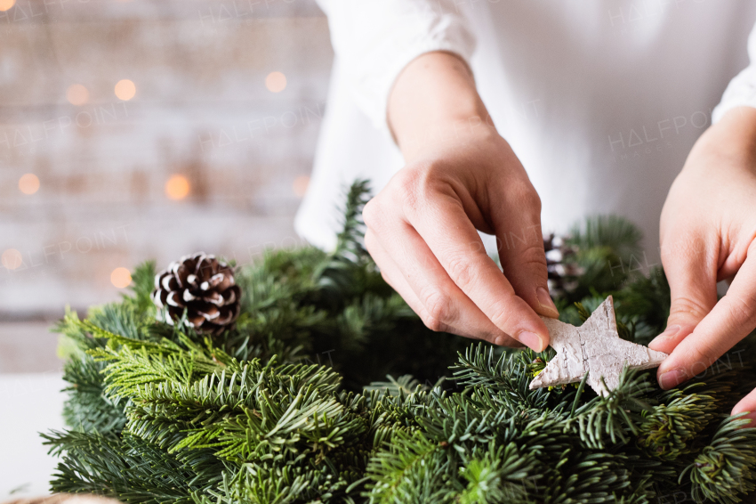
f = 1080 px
the wooden star ornament/the pine cone near (198, 293) closer to camera = wooden star ornament
the pine cone near (198, 293) - width (mm) = 48
